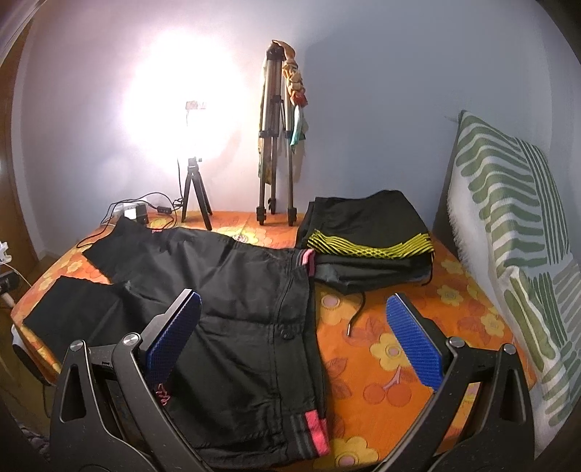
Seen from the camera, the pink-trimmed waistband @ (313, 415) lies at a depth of 16.9 centimeters.
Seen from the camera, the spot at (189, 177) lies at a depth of 55.5 centimeters.
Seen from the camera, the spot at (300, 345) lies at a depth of 26.4 centimeters.
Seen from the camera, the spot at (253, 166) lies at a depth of 63.2 centimeters.
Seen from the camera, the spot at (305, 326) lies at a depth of 30.1 centimeters.
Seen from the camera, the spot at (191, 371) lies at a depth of 19.9 centimeters.
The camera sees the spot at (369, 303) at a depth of 35.2 centimeters.
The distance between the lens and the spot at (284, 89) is 47.0 centimeters.
